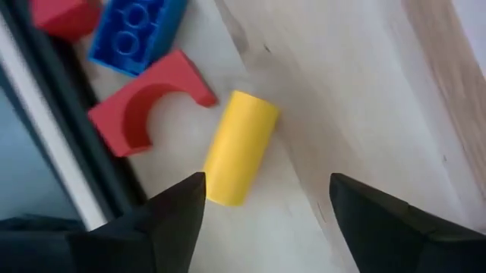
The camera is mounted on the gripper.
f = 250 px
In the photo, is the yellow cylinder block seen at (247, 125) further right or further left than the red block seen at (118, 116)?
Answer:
right
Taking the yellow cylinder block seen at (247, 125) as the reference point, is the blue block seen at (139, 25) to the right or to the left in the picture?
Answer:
left
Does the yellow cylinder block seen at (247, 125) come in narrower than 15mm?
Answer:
no
